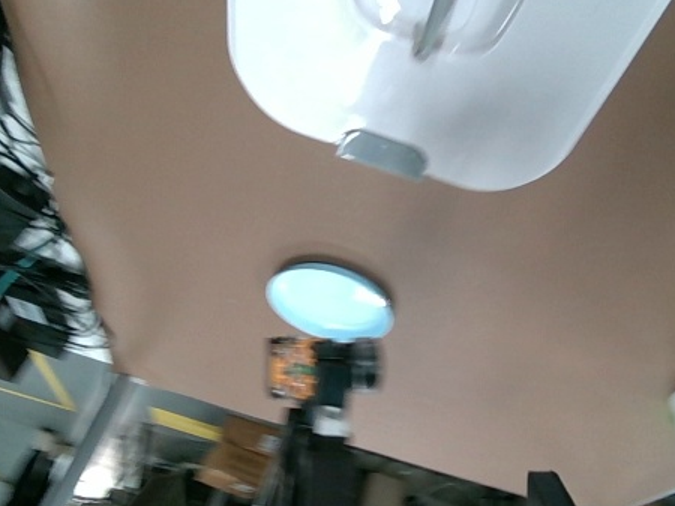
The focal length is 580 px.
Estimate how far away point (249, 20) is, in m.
0.360
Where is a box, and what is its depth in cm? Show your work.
Pixel: (542, 90)
Edge pixels: (230, 51), (636, 51)
Size in the image = 636 - 230 = 406 px
Real size ≈ 25.3 cm
Depth = focal length × real size / size in the image = 580 × 25.3 / 406 = 36.1 cm
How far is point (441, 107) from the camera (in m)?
0.384
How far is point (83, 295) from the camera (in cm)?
103.5
